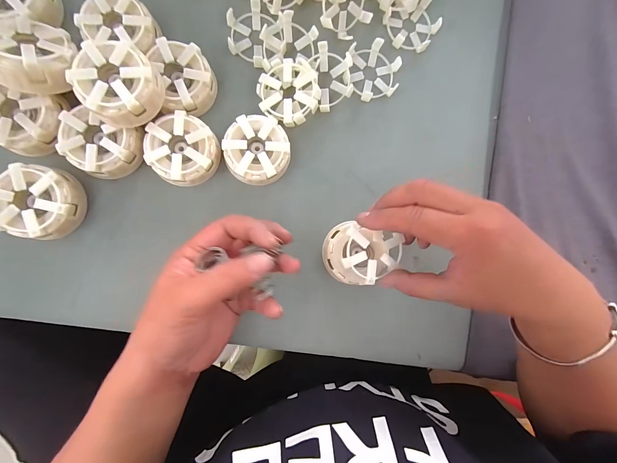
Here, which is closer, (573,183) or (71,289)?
(71,289)

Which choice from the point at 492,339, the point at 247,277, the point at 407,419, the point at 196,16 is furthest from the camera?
the point at 492,339

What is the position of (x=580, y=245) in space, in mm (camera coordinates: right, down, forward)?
(316, 16, 324)

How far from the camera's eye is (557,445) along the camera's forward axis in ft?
0.85

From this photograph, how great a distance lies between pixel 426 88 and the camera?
0.30 meters

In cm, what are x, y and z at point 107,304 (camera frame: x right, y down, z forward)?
(-19.1, 6.9, 26.6)

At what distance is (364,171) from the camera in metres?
0.30

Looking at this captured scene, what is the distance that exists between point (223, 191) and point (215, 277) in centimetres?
12.5

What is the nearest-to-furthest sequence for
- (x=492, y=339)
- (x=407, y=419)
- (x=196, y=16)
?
(x=407, y=419), (x=196, y=16), (x=492, y=339)

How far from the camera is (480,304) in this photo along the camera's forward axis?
0.668ft

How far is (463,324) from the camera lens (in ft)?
1.02

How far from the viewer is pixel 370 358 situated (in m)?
0.29

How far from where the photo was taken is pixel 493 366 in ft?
0.98

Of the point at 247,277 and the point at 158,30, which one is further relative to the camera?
the point at 158,30

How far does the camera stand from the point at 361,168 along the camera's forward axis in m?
0.30

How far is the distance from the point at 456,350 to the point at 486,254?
6.82 inches

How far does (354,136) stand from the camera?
30.0 centimetres

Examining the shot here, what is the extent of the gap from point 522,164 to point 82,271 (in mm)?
465

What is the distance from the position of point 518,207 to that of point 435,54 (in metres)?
0.19

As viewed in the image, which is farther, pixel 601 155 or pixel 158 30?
pixel 601 155

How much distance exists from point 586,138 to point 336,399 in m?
0.40

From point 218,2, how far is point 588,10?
0.42 m

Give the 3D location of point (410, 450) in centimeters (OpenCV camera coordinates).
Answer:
(7.7, 16.5, 21.3)
